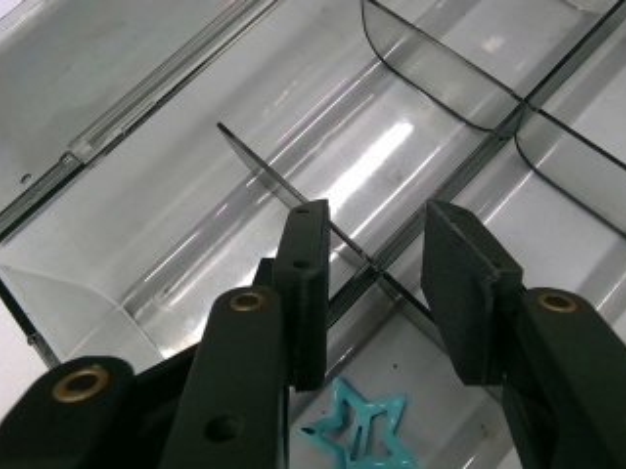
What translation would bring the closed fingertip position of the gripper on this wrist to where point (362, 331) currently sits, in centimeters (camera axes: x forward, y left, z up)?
(1.0, 0.5, -2.6)

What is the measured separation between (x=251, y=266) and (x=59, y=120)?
0.099 metres

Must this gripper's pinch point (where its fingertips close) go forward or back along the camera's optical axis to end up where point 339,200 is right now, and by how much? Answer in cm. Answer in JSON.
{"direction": "forward", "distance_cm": 2.4}

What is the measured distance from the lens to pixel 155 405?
6.3cm

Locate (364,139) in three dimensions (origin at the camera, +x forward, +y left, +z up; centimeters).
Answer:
(14.0, -1.7, 3.1)

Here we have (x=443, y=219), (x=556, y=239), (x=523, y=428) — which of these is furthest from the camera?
(x=556, y=239)

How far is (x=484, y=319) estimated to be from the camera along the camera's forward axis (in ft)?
0.227

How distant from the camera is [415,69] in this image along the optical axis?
0.139m

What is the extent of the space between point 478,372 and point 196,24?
16.4 centimetres

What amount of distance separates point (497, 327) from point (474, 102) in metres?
0.093

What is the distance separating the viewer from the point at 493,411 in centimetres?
10.8

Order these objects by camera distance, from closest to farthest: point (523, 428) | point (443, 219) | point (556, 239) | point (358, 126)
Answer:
point (523, 428)
point (443, 219)
point (556, 239)
point (358, 126)

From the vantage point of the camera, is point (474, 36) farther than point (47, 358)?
Yes

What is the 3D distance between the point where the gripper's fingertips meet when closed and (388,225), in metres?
0.020

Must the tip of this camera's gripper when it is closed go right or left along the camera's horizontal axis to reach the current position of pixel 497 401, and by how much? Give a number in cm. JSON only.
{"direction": "right", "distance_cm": 3.0}

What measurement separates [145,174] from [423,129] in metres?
0.096

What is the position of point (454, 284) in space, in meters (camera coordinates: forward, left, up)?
(0.081, -0.028, -0.010)

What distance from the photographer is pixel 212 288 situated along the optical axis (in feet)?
0.439

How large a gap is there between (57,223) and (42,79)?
6.5 centimetres

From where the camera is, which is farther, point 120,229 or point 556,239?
point 120,229

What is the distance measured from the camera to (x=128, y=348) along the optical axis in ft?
0.432

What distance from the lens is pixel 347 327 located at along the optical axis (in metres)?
0.122

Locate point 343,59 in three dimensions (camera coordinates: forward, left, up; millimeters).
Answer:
(151, -11, 63)

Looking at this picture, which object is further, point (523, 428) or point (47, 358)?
point (47, 358)

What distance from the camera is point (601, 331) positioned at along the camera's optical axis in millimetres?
55

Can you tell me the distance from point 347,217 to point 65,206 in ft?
0.325

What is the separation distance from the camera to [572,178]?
123 mm
